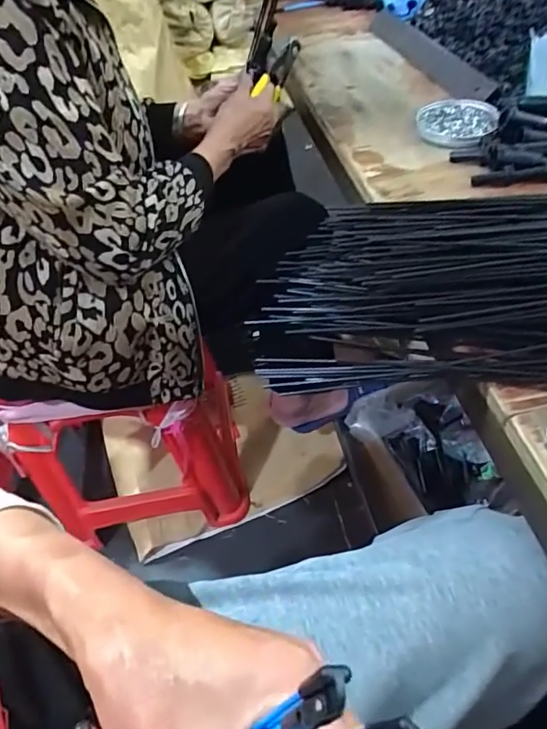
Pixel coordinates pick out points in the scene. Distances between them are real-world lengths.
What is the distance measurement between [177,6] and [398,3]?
137.9cm

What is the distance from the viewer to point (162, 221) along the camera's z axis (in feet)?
1.845

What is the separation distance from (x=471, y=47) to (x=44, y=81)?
0.544 meters

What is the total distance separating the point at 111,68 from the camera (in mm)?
543

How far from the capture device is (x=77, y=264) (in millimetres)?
549

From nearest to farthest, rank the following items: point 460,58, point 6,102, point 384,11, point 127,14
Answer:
point 6,102 → point 460,58 → point 384,11 → point 127,14

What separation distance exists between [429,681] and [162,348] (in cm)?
47.4

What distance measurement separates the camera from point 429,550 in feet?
1.125

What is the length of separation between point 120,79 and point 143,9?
1.374 meters

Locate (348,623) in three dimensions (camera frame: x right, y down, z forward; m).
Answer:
(0.049, 0.170, 0.329)

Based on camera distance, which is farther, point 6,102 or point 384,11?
point 384,11

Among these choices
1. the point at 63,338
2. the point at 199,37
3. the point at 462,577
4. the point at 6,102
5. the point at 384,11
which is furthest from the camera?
the point at 199,37

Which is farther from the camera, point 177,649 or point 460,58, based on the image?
point 460,58

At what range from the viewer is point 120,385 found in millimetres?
683

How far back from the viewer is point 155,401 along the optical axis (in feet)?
2.401

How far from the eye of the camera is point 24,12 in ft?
1.366

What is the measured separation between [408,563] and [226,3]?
207.7 centimetres

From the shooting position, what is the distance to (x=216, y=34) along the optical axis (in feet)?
6.118

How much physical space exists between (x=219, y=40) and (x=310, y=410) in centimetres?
161.6

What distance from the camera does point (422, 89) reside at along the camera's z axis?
64.5 cm

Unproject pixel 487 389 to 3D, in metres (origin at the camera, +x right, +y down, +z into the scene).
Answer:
(0.149, 0.017, 0.350)

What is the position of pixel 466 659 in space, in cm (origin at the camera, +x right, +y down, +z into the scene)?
(11.9, 18.2, 31.1)

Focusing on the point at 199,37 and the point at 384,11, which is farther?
the point at 199,37
